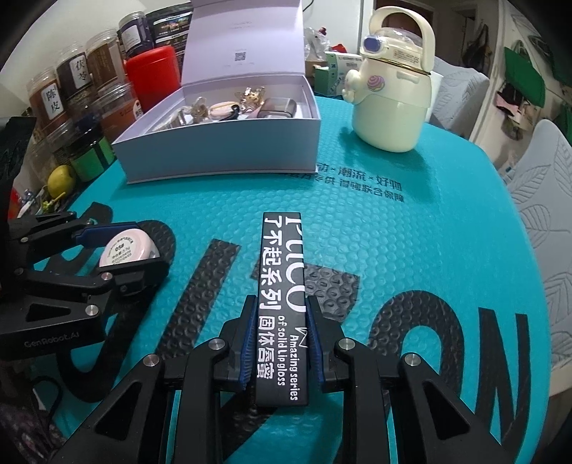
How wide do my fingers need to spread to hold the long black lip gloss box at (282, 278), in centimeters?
about 2.4 cm

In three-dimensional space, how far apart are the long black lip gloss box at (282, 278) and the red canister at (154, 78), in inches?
about 15.1 in

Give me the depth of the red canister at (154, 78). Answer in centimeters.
about 24.1 cm

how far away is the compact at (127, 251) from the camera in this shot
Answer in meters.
about 0.125 m

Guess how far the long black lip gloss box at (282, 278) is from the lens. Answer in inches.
about 4.6 in

